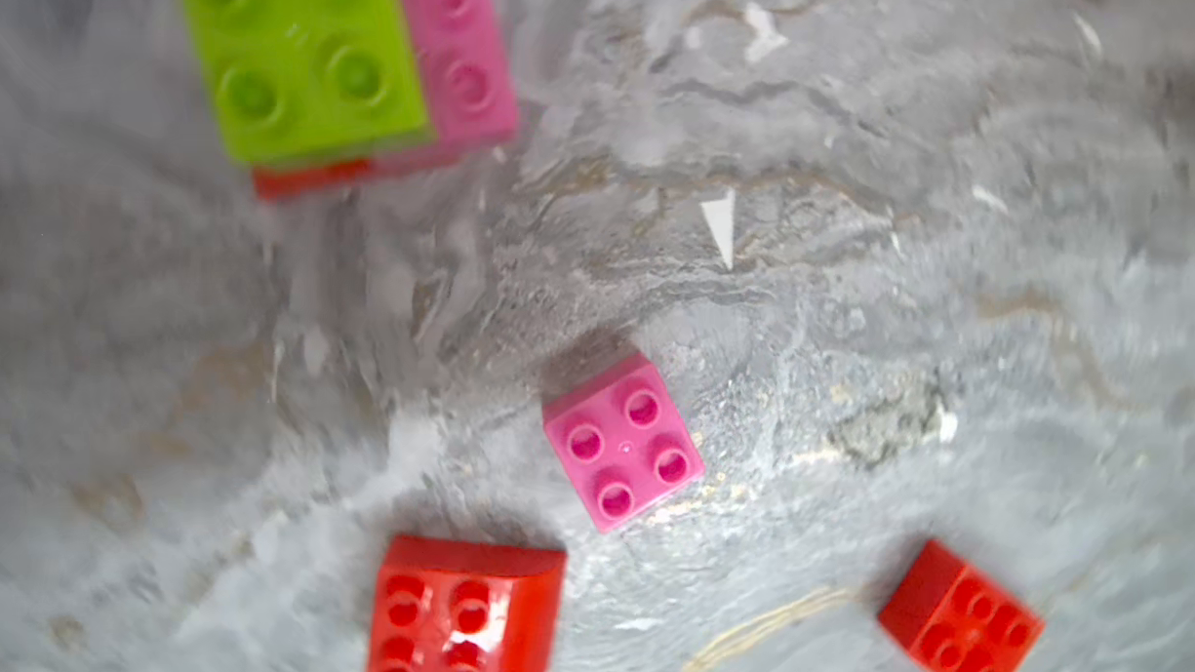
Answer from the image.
[request] In image coordinates where x increases rightward, what sign, negative or positive, does the horizontal displacement from the pink brick at (622,441) to the lime green brick at (298,36) have?
[reply] Negative
[request] If someone denied that the lime green brick at (298,36) is farther from the camera than the red curved lego at (461,618), would they be right or wrong?
[reply] Right
[request] Suppose something hits the lime green brick at (298,36) on the side next to the pink brick at (622,441). Does the lime green brick at (298,36) move right or left in the image?
[reply] Left
[request] A robot ignoring depth compares the image sizes of the lime green brick at (298,36) and the red curved lego at (461,618). Would it underestimate or overestimate the true size of the red curved lego at (461,618) relative to the lime green brick at (298,36)?
[reply] Underestimate
